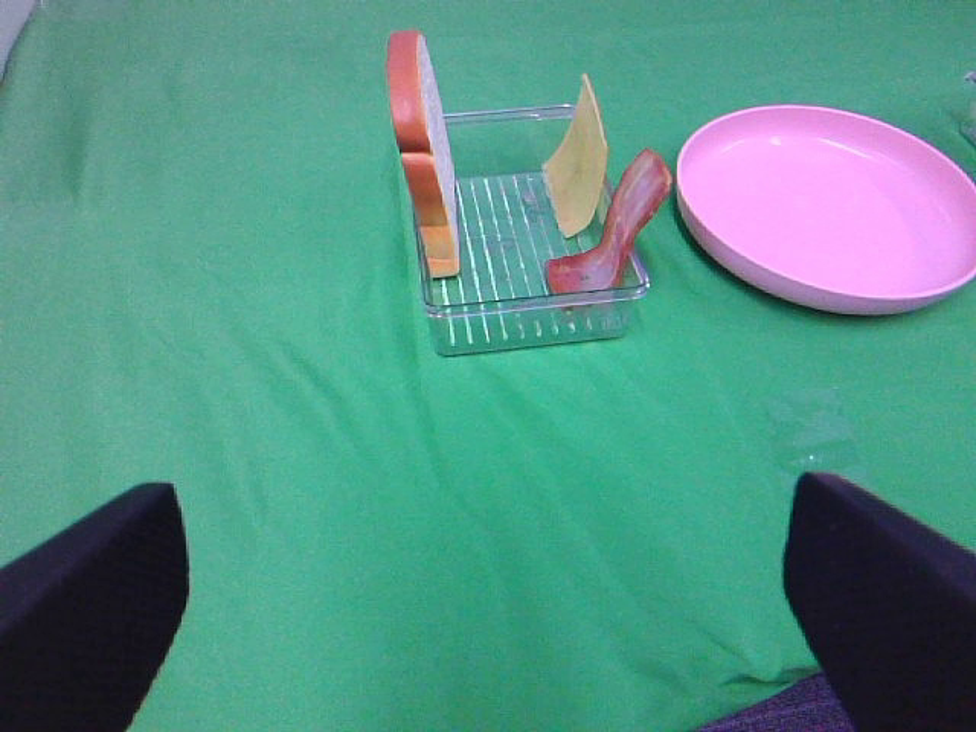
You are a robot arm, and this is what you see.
Should I tell a person facing the camera to turn to their left from the bacon located at (642, 191) to find the bread slice located at (415, 98)? Answer in JSON.
Answer:
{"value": "no"}
Would denying that the bread slice located at (415, 98) is to the left of the bacon located at (642, 191) be a mistake? Answer in JSON.
Answer:
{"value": "yes"}
